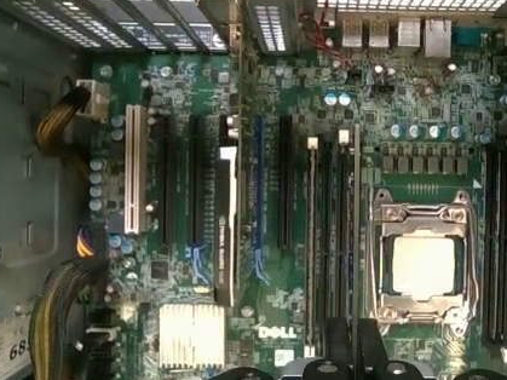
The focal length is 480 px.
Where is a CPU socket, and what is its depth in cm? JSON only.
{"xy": [425, 257], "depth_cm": 32.7}
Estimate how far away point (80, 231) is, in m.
0.30
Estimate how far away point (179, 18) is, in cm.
26.0
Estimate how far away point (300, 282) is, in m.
0.33
